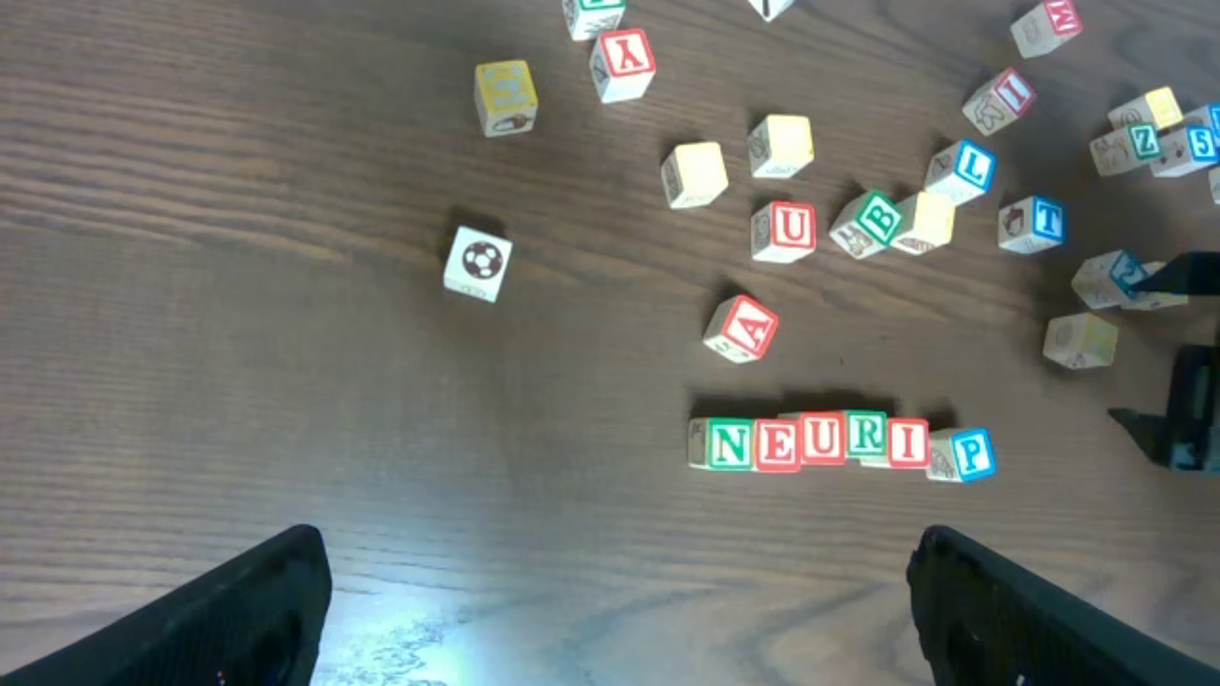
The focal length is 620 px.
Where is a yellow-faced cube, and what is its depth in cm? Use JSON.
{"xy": [692, 170], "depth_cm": 37.5}
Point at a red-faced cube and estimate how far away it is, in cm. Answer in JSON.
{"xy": [786, 220], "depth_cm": 38.7}
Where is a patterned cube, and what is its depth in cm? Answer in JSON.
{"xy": [1032, 218], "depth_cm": 43.7}
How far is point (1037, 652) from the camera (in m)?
0.065
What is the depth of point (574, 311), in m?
0.375
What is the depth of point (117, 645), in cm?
6.3
